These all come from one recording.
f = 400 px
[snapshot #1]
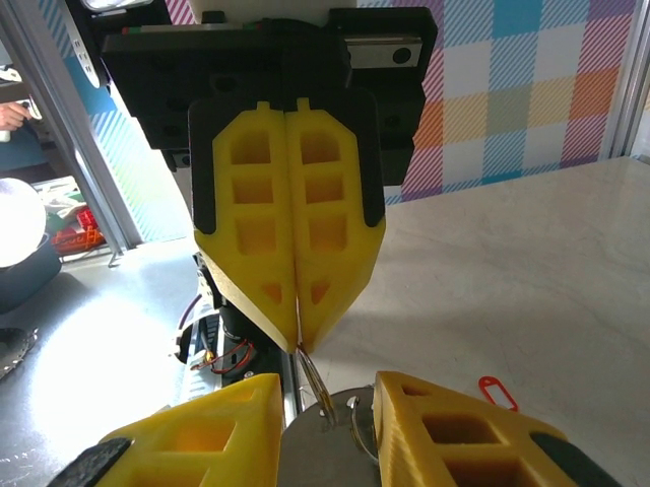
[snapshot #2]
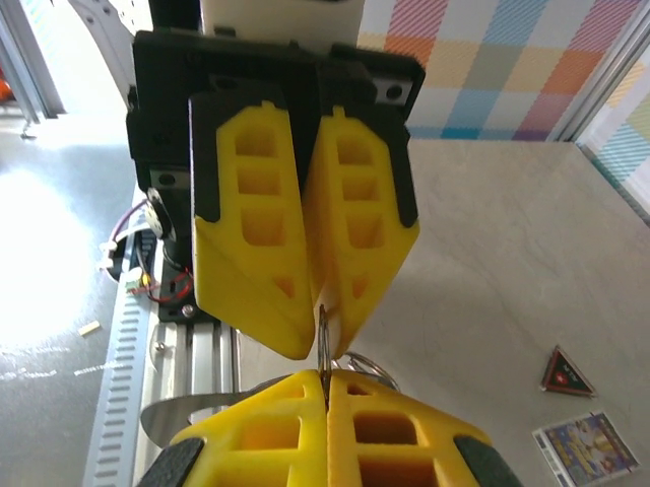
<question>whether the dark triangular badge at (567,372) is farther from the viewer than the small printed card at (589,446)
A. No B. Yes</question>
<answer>B</answer>
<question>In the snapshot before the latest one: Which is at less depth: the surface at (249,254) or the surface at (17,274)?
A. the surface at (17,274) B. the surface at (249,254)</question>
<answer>B</answer>
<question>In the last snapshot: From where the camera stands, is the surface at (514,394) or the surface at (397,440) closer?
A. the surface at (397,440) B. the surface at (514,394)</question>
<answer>A</answer>
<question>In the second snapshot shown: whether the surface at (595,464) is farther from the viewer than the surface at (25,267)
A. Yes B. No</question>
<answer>B</answer>
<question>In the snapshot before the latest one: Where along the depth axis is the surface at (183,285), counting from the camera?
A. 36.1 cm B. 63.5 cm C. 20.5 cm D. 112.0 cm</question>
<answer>B</answer>
